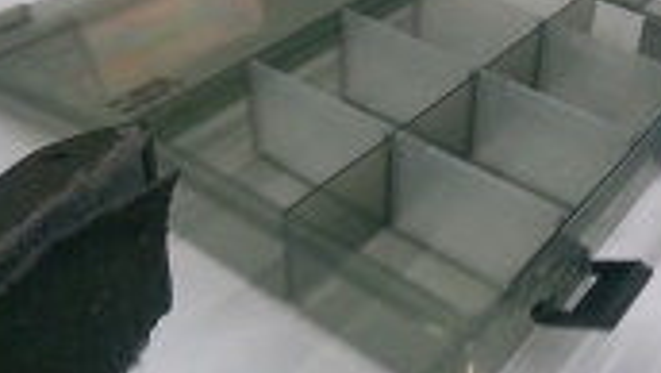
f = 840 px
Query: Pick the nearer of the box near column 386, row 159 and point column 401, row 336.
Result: point column 401, row 336
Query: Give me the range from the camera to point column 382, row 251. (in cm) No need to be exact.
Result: 28
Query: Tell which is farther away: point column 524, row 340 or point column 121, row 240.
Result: point column 524, row 340
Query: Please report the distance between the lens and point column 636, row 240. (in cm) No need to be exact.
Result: 29
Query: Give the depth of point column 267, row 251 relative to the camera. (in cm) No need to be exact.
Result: 26
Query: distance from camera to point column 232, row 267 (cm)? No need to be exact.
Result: 28
